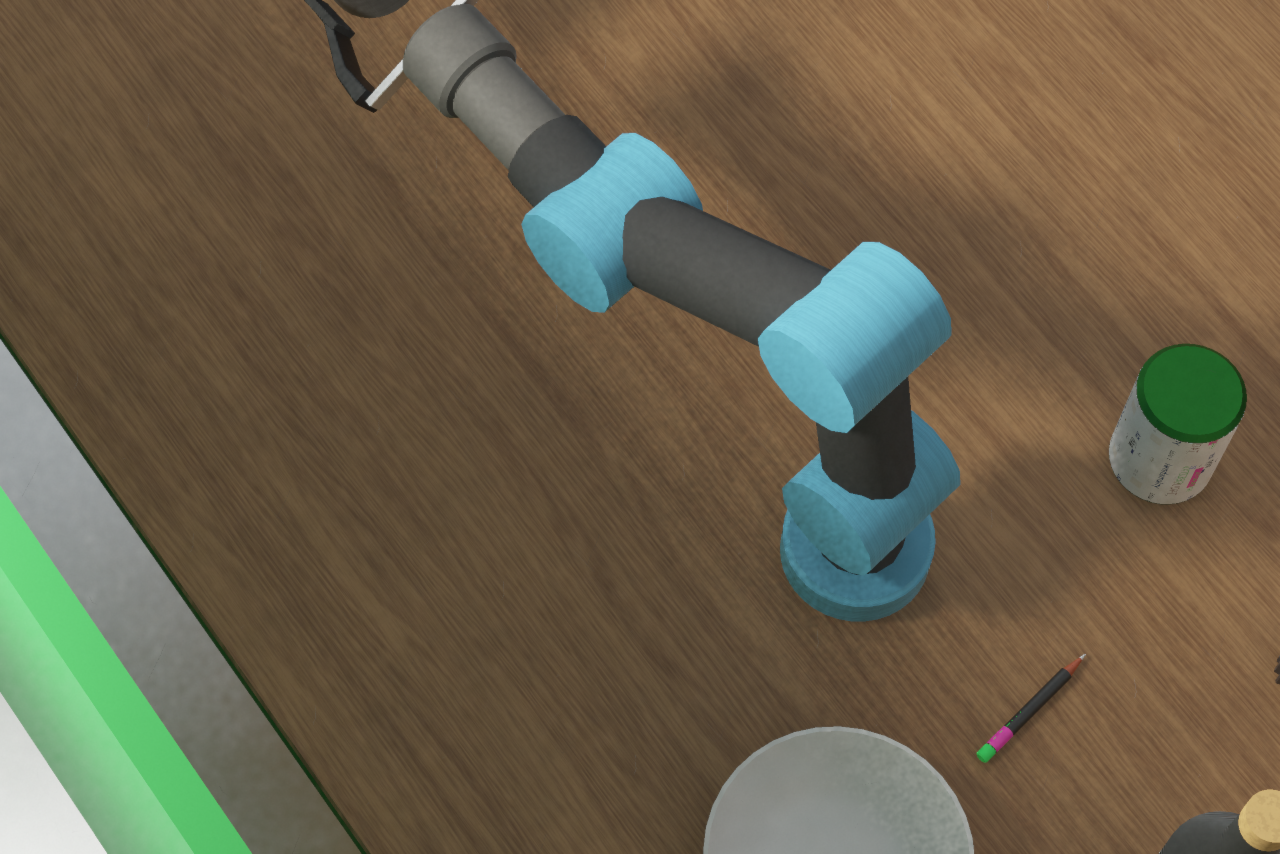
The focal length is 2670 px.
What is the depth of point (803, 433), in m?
1.882
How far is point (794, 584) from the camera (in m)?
1.819
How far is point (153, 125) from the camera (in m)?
1.978
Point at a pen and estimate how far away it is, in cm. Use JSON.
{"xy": [1028, 711], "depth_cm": 178.8}
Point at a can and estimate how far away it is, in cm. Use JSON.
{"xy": [1177, 423], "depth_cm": 177.0}
